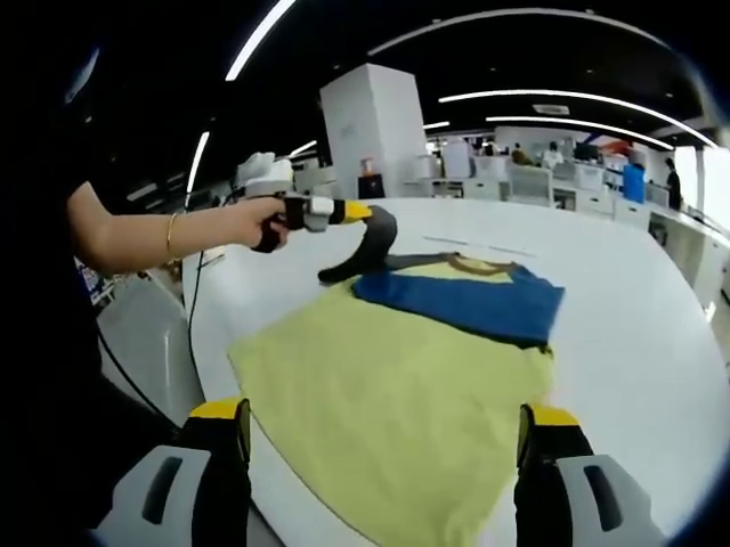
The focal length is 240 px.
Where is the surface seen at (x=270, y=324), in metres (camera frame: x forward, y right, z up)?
(0.353, -0.171, -0.049)

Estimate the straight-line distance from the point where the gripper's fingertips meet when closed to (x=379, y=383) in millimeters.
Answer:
103

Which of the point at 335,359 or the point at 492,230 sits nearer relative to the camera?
the point at 335,359

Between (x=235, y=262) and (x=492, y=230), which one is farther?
(x=235, y=262)

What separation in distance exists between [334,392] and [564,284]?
37.5cm

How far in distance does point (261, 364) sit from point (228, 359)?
6.7 centimetres

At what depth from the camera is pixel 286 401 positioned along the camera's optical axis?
21.7 cm

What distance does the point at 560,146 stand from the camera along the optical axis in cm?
376.2

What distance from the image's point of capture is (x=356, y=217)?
0.324 m

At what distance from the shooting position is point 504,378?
19.7 cm

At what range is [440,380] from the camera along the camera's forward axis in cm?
21.5

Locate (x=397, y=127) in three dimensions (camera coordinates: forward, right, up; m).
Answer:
(2.631, 0.238, 2.191)

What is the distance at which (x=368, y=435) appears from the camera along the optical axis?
175mm

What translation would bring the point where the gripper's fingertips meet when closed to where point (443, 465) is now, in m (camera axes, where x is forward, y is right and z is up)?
(0.013, 0.035, -0.071)

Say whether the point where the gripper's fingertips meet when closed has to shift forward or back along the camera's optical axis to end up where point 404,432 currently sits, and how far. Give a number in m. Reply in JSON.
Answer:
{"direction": "forward", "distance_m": 0.046}

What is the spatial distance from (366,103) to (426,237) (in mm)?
2853

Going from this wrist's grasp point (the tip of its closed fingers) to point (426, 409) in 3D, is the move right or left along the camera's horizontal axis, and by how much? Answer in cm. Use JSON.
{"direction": "right", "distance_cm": 2.9}

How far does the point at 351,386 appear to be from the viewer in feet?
0.741

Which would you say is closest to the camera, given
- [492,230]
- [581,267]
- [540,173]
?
[581,267]

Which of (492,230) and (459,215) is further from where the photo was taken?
(459,215)

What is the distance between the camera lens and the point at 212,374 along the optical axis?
0.262m

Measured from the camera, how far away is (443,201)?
1061 millimetres

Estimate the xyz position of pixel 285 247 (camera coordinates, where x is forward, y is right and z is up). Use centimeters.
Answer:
(77.0, -31.8, 15.5)

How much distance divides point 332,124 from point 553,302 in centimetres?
362.5

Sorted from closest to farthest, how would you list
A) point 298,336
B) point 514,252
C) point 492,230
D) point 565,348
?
point 565,348 → point 298,336 → point 514,252 → point 492,230

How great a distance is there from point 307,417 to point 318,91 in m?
4.430

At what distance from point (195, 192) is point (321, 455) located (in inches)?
241.56
